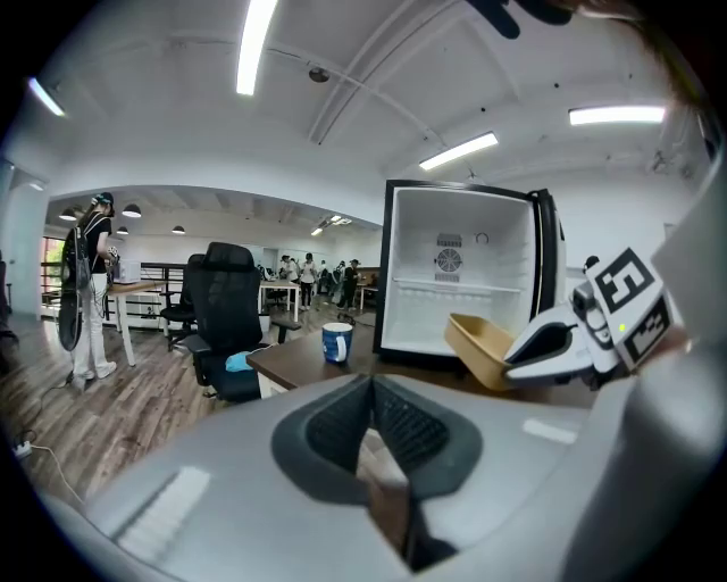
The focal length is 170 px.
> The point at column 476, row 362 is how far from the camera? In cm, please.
20 cm
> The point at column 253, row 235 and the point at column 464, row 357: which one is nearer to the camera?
the point at column 464, row 357
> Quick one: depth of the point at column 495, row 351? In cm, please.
25 cm
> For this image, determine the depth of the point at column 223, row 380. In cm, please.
62 cm
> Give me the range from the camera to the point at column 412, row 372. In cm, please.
39 cm
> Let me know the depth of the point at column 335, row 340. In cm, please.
40 cm
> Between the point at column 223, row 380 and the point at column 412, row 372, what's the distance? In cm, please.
86 cm
